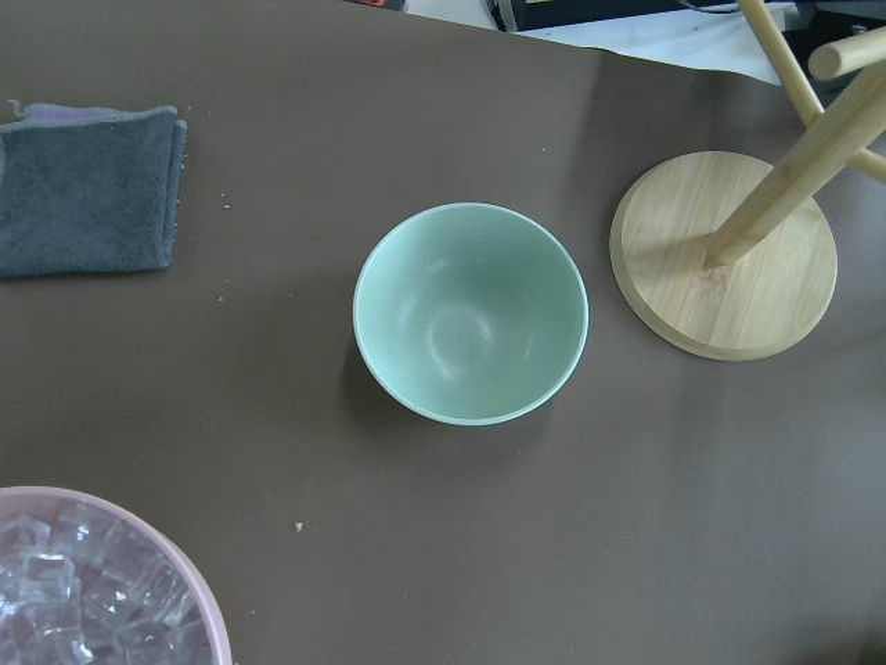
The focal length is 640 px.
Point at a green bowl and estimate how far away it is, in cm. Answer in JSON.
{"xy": [472, 301], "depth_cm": 41.5}
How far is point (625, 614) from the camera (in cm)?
37.2
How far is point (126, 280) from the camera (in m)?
0.431
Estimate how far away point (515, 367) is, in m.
0.395
